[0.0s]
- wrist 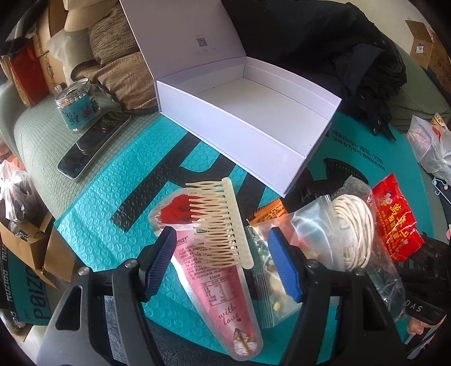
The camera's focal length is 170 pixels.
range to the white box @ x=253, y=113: 10 inches
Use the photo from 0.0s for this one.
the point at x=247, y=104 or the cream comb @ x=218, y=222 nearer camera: The cream comb @ x=218, y=222
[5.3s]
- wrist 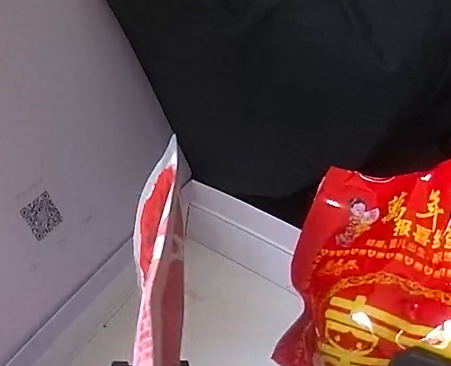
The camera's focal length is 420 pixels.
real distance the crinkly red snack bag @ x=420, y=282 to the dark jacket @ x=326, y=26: 6 inches
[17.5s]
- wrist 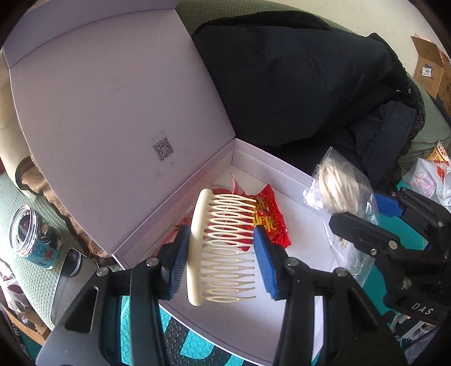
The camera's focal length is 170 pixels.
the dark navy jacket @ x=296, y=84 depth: 6 inches
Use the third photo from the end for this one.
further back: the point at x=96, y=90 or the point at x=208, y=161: The point at x=96, y=90
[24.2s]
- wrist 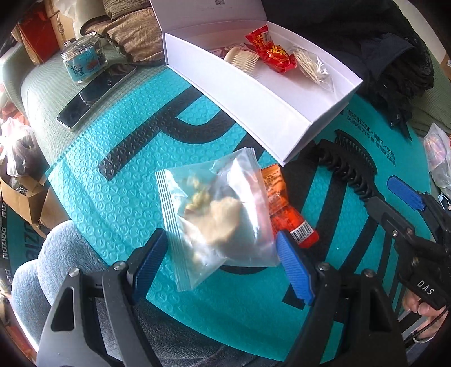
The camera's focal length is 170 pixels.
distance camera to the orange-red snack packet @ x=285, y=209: 5 inches
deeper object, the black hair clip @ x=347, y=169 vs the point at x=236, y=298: The black hair clip @ x=347, y=169
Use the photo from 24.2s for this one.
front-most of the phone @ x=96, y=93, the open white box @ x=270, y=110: The open white box
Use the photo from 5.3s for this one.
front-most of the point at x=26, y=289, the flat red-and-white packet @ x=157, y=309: The flat red-and-white packet @ x=157, y=309
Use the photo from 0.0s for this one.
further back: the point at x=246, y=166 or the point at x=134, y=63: The point at x=134, y=63
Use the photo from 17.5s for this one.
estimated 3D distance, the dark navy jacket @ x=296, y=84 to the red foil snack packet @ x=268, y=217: 6 inches
